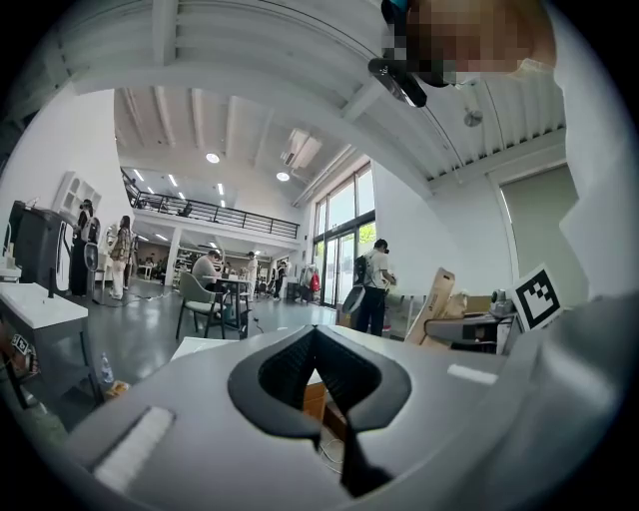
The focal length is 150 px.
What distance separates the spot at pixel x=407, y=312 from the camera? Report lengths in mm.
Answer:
It's about 2119 millimeters away.
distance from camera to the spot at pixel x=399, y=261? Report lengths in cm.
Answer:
Maybe 268.7 centimeters.
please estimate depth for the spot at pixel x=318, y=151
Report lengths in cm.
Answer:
The camera is 479.0 centimeters from the spot at pixel x=318, y=151.
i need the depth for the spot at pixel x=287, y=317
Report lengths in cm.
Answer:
Somewhere near 322.2 centimeters.
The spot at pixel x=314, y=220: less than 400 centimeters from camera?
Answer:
no
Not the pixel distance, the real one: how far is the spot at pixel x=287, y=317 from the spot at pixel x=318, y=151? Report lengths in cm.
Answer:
Roughly 540.0 centimeters in a straight line.
